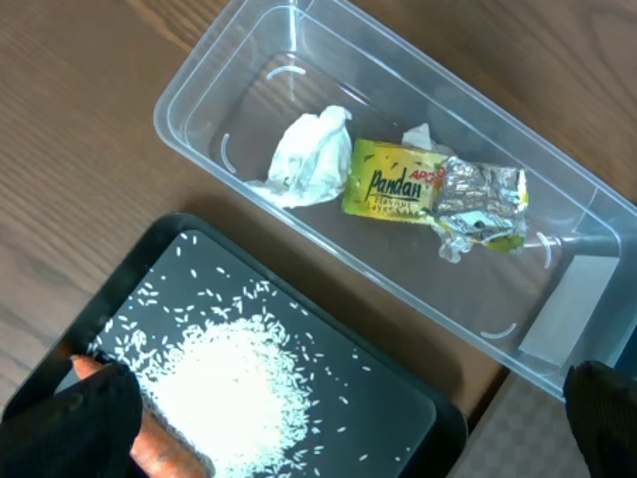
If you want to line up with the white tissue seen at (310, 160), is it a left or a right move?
Going by the photo, left.

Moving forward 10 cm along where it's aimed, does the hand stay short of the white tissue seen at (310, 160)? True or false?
True.

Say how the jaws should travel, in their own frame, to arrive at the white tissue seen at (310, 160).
The gripper should go 2.8 cm to the left, 3.0 cm down and 24.2 cm forward.

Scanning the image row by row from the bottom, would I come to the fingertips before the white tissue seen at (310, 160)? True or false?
True.

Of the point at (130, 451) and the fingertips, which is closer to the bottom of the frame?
The point at (130, 451) is closer to the bottom edge than the fingertips.

